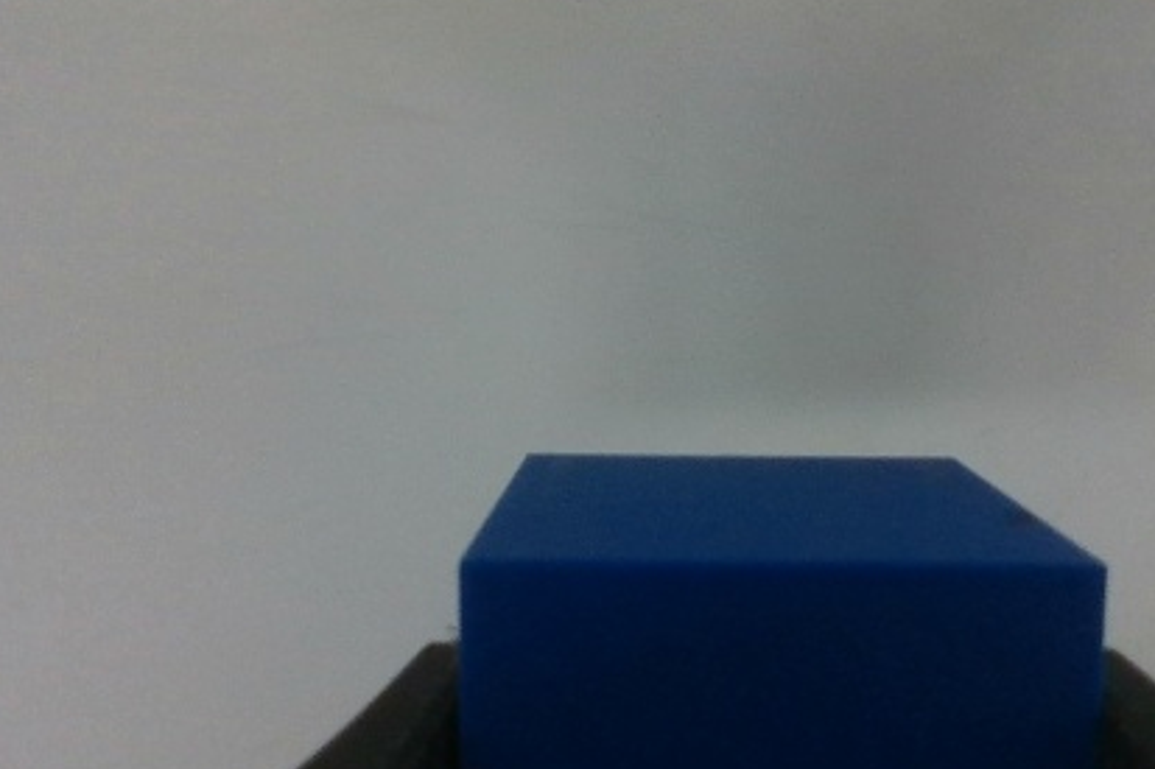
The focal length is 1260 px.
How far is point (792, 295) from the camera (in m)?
0.221
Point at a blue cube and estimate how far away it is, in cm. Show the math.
Location: (781, 638)
Opposite edges: (460, 687), (1100, 687)
Span in the image = 1100 - 460 = 640 px
Actual span ≈ 5.4 cm
Depth = focal length * actual span / span in the image = 1260 * 5.4 / 640 = 10.6 cm
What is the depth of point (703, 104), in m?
0.217
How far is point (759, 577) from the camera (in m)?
0.112
